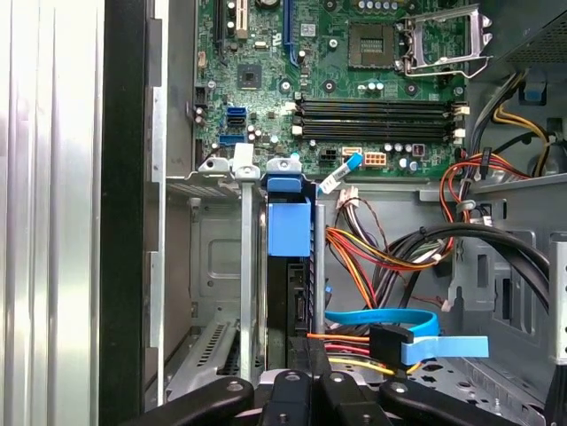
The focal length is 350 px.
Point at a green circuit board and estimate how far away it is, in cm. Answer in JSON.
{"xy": [323, 31], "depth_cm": 31.4}
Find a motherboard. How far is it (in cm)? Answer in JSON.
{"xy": [299, 79], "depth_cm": 31.3}
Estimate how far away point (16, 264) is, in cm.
32.5
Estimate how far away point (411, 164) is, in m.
0.307
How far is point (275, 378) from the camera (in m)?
0.113
